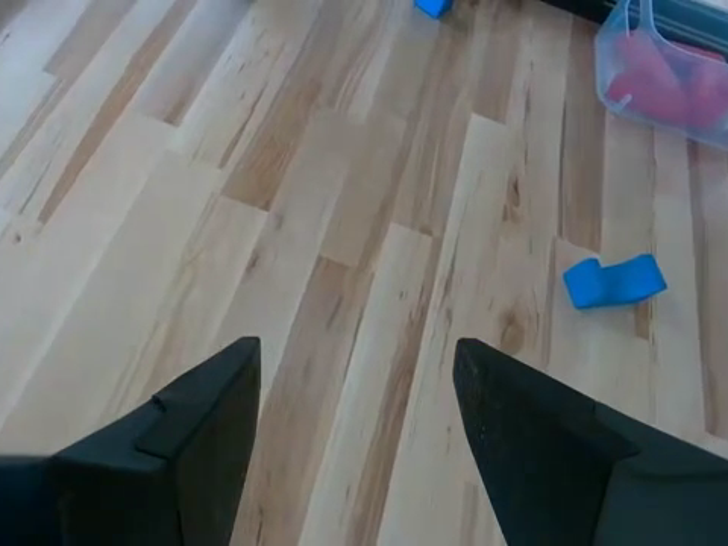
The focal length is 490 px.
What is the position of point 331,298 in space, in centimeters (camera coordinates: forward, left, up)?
(33.9, 2.3, -1.7)

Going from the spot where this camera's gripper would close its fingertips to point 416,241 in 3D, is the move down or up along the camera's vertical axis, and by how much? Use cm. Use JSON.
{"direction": "up", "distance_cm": 4.4}

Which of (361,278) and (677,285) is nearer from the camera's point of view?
(361,278)

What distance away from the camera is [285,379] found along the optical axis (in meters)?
0.308

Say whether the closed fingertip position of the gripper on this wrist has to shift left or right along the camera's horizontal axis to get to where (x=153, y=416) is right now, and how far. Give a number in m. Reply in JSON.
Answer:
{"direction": "left", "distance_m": 0.030}

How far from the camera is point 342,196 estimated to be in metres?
0.377

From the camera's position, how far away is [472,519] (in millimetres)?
303

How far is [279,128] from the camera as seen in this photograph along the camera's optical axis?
1.279 ft

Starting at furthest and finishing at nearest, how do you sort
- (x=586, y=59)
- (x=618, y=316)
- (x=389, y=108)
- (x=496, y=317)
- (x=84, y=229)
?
(x=586, y=59) → (x=389, y=108) → (x=618, y=316) → (x=496, y=317) → (x=84, y=229)

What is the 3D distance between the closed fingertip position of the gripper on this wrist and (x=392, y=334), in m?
0.232

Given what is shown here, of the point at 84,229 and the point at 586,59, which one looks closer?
the point at 84,229

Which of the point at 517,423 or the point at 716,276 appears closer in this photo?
the point at 517,423

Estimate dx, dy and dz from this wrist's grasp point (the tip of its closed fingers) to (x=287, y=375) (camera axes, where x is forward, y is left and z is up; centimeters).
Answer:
(19.9, 5.0, -4.5)

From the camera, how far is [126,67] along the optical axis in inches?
14.79

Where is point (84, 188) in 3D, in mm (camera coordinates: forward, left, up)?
(324, 194, 58)

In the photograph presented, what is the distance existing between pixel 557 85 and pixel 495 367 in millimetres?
482

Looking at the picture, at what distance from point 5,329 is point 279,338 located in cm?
16.5

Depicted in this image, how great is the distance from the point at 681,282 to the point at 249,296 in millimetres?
355

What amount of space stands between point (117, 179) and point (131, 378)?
0.470 feet

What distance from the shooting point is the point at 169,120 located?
366mm

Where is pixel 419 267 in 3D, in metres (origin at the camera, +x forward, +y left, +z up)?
(0.368, -0.040, 0.004)

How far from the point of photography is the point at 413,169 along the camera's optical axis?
0.407 meters

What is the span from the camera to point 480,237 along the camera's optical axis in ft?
1.294

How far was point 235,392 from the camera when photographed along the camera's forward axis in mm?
79

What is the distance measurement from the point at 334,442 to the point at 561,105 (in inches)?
15.16

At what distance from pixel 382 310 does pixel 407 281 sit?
0.100 feet

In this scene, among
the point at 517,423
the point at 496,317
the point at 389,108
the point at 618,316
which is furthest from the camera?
the point at 389,108
